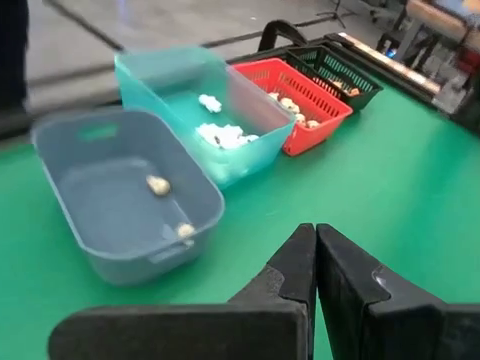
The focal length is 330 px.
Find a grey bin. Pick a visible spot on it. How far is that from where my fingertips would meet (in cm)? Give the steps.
Where the fingertips would meet: at (315, 239), depth ≈ 11.0 cm
Grey bin: at (105, 148), depth ≈ 30.5 cm
Ahead = object depth − fingertip depth = 30.5 − 11.0 = 19.5 cm
Right of the fingertips ≈ -18.0 cm
Down from the fingertips ≈ -5.2 cm
Straight-line distance = √(ahead² + right² + down²) = √(19.5² + (-18.0)² + (-5.2)²) = 27.0 cm
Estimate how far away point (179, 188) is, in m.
0.305
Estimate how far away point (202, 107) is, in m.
0.437
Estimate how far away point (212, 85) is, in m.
0.439
